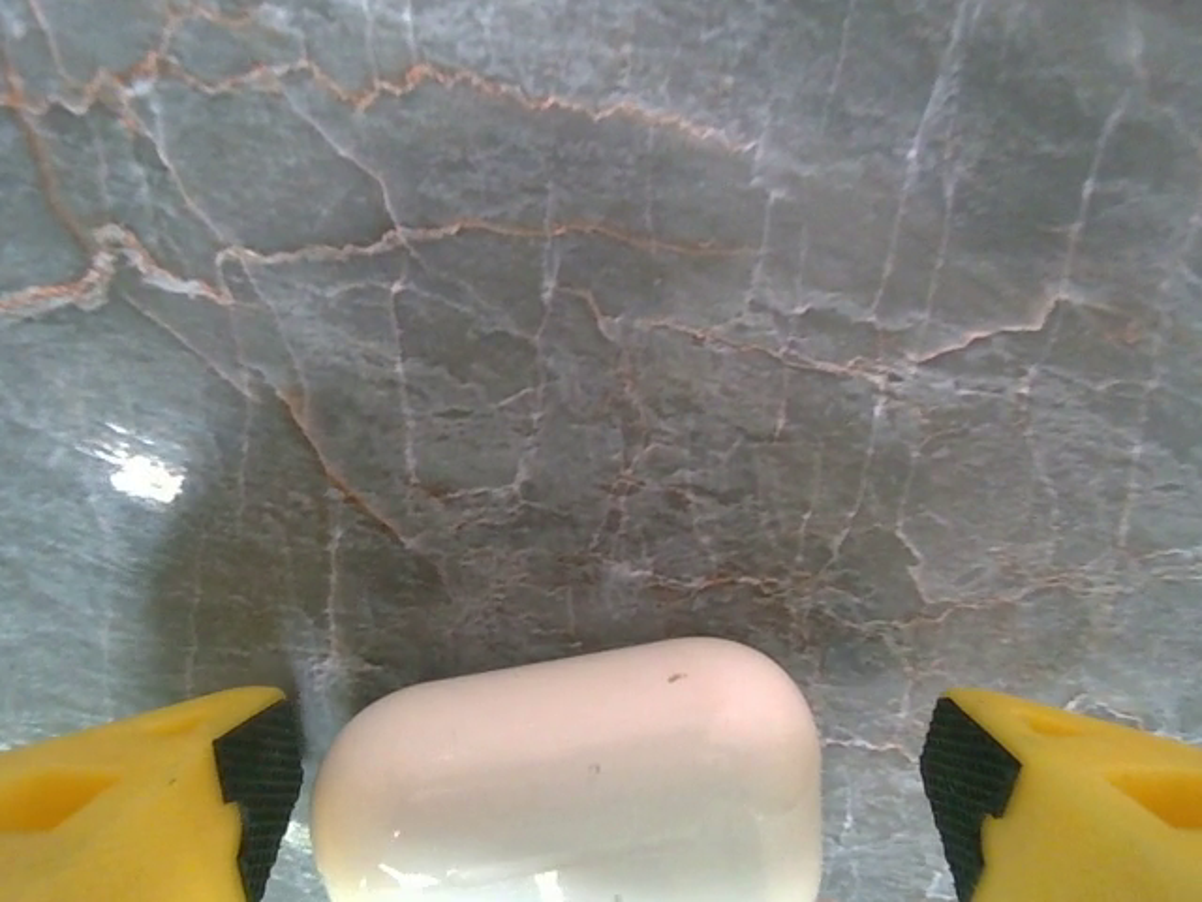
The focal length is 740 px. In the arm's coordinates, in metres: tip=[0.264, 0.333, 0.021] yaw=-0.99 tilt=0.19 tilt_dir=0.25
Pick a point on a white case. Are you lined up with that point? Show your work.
White case: pixel (564, 762)
Going straight down, the gripper lands at: (611, 721)
Offset right in the picture: about -0.006 m
Offset up in the picture: about 0.004 m
Picture right, in the arm's axes = (cos(yaw), sin(yaw)) = (cos(-0.99), sin(-0.99)) = (0.549, -0.836)
Picture up, in the arm's axes = (-sin(yaw), cos(yaw)) = (0.836, 0.549)
Move = offset right * picture right + offset up * picture up = -0.006 * (0.549, -0.836) + 0.004 * (0.836, 0.549) = (0.000, 0.007) m
Goal = tip + move = (0.264, 0.333) + (0.000, 0.007) = (0.264, 0.340) m
Distance to move = sqrt(0.000^2 + 0.007^2) = 0.007 m
Lined up (within 0.02 m)? 0.007 < 0.02, so yes
